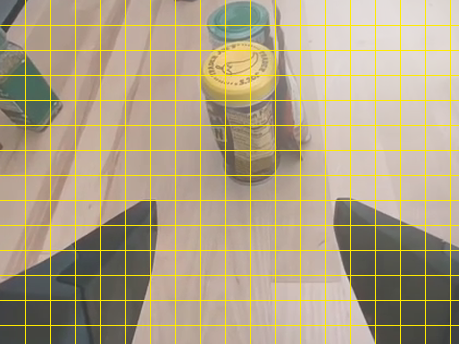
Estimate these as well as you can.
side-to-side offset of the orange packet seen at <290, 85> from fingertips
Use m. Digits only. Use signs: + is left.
-0.040

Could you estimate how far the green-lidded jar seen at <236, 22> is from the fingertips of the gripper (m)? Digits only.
0.177

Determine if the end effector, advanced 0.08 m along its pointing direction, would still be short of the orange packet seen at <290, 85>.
Yes.

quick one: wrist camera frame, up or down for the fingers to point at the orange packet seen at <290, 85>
up

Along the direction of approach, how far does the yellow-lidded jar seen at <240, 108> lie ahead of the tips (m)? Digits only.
0.118

